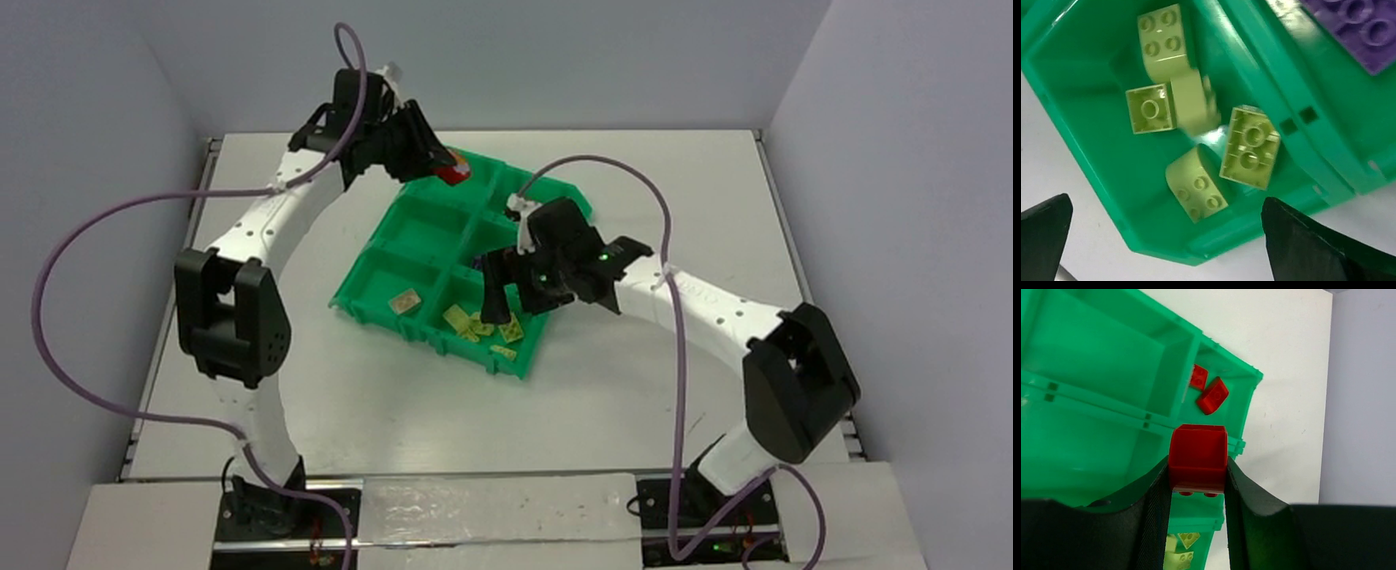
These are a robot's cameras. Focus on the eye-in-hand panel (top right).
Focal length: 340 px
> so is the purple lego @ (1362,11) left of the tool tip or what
No.
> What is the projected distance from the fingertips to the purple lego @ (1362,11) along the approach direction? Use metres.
0.088 metres.
